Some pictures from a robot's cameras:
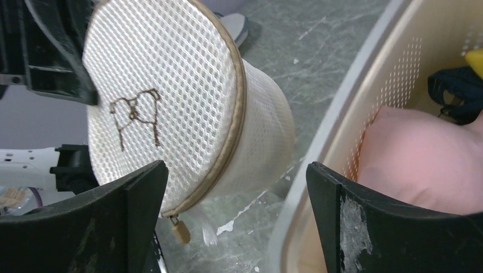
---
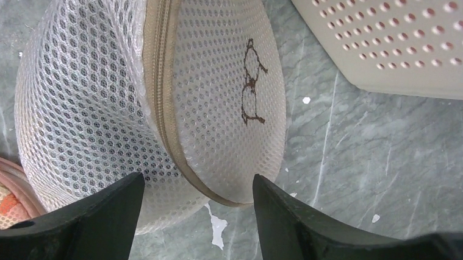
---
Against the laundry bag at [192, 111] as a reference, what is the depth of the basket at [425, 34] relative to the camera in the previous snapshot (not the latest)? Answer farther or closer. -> farther
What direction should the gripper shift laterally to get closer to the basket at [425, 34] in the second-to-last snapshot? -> right
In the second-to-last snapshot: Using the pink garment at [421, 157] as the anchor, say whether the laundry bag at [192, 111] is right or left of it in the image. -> left
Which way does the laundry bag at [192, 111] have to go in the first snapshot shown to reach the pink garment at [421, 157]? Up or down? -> down
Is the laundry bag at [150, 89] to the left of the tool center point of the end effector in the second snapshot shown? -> yes
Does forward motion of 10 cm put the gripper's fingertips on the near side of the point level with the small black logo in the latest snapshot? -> no
